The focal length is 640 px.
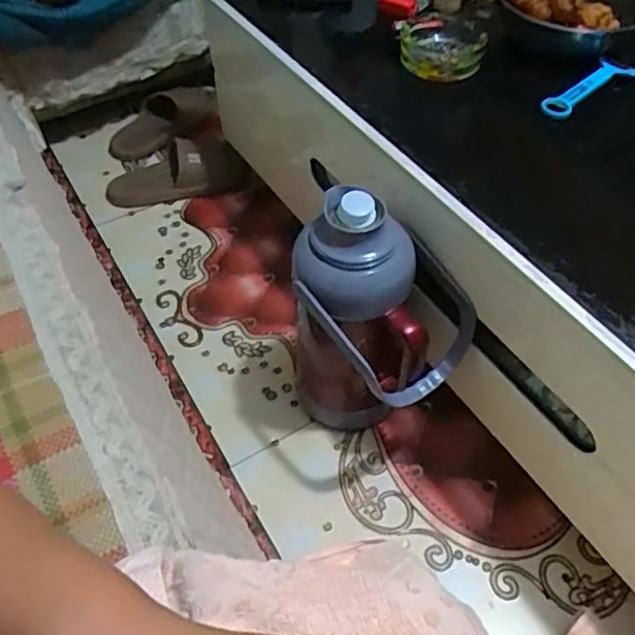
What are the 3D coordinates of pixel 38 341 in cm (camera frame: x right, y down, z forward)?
(-25.4, 2.1, 59.5)

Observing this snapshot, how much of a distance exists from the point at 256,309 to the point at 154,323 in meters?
0.17

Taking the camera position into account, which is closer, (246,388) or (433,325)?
(433,325)

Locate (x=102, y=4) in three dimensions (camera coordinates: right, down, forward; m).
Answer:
(-0.399, -0.583, 1.181)

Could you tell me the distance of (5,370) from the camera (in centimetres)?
57.4

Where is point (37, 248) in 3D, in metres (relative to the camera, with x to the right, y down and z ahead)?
(-0.285, -0.071, 0.662)

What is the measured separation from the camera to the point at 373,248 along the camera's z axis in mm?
724

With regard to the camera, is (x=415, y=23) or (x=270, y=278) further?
(x=270, y=278)

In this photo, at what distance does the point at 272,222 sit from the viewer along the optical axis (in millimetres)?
1265

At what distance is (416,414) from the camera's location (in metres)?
0.98

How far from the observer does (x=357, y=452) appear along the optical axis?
0.95 metres

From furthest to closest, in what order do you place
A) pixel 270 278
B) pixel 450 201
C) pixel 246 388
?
1. pixel 270 278
2. pixel 246 388
3. pixel 450 201

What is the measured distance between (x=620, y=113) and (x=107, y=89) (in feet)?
3.27

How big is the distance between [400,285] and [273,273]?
0.44 m

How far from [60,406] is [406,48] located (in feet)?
2.34

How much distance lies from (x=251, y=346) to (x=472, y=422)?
0.38m

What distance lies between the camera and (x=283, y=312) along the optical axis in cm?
109.7

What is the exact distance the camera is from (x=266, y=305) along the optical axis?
1.11 meters

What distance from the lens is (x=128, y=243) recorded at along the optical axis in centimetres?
125.4

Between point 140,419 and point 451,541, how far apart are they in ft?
1.60

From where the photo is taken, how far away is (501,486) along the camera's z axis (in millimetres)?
899

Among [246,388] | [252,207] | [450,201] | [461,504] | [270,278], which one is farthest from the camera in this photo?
[252,207]
